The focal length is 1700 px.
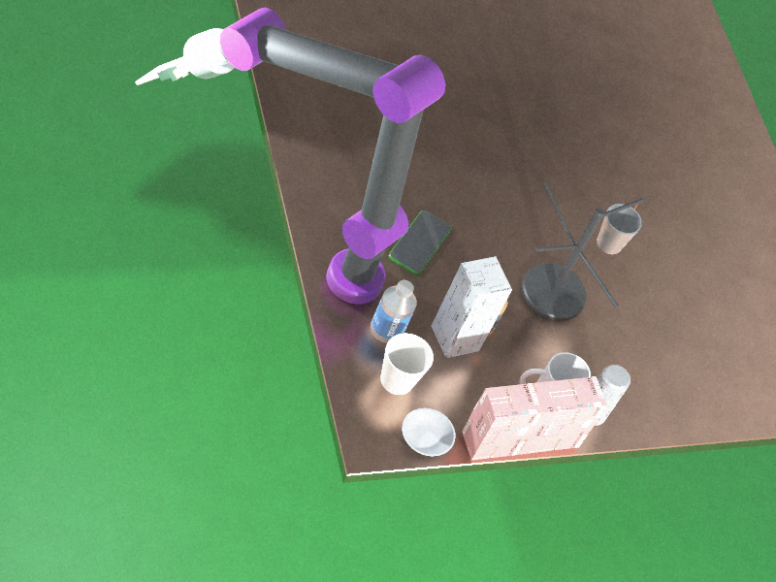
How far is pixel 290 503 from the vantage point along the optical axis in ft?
12.56

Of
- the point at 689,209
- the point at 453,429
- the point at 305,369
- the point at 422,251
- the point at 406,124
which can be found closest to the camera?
the point at 406,124

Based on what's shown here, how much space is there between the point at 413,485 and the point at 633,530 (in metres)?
0.54

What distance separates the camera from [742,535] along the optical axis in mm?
4079

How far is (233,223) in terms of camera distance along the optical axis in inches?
166.70

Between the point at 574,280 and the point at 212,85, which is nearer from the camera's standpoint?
the point at 574,280

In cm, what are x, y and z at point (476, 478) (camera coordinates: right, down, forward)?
(20.8, 44.0, 398.7)

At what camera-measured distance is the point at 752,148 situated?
141.93 inches

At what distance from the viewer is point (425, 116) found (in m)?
3.43

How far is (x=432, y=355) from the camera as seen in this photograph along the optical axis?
9.799ft

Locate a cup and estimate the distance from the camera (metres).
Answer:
[618,229], 3.141 metres

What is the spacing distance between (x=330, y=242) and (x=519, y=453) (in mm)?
539

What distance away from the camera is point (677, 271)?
11.019ft

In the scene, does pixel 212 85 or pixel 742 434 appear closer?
pixel 742 434

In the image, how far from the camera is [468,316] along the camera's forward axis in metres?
2.99

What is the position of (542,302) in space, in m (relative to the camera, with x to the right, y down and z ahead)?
(0.292, 0.021, 3.213)

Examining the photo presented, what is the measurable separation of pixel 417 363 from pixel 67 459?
3.534ft

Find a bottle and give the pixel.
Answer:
(394, 311)

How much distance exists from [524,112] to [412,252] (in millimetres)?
477
